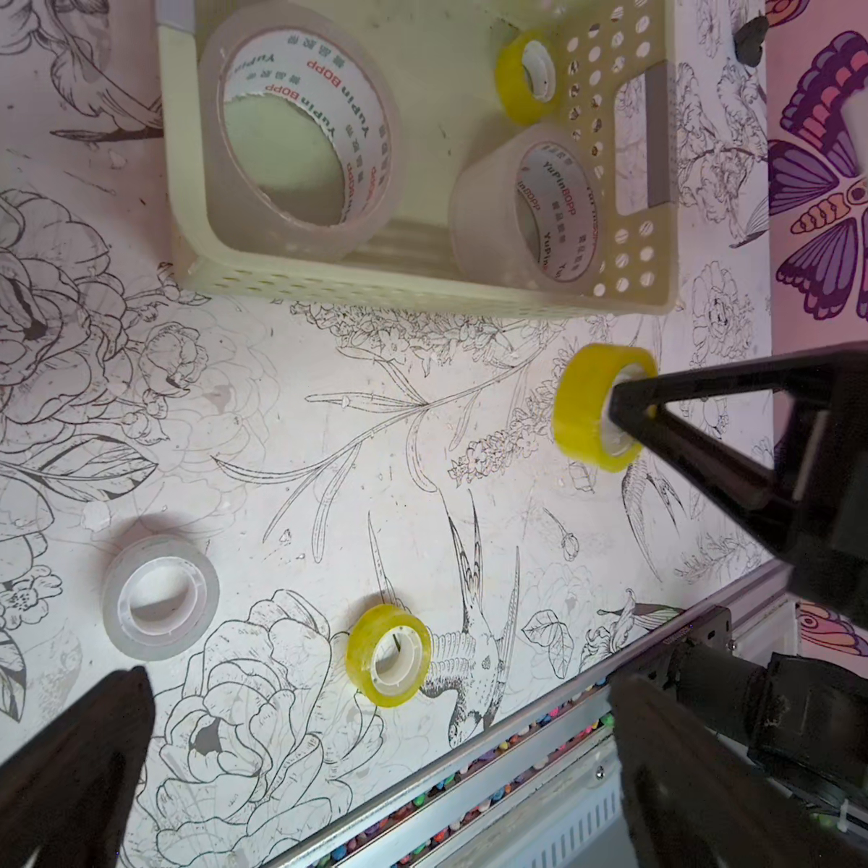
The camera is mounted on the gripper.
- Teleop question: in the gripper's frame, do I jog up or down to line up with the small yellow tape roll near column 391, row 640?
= down
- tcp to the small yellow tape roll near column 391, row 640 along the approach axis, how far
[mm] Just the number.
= 142
